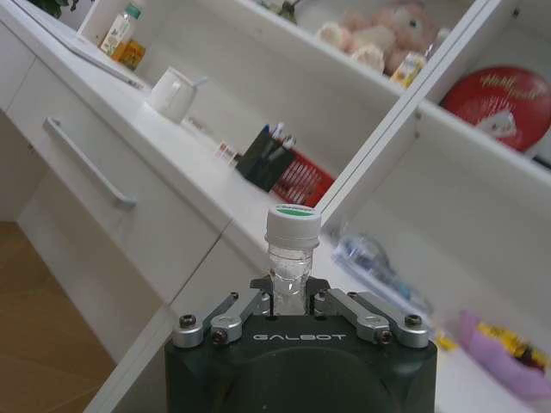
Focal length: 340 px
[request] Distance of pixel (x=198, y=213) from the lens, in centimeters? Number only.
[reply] 44.3
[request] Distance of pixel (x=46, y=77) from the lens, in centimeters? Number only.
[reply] 62.3
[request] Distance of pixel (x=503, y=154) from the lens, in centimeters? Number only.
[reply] 61.4
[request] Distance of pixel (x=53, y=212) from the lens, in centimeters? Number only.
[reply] 120.2
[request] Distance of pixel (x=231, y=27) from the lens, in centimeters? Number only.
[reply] 111.3
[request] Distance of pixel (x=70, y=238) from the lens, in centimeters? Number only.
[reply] 117.1
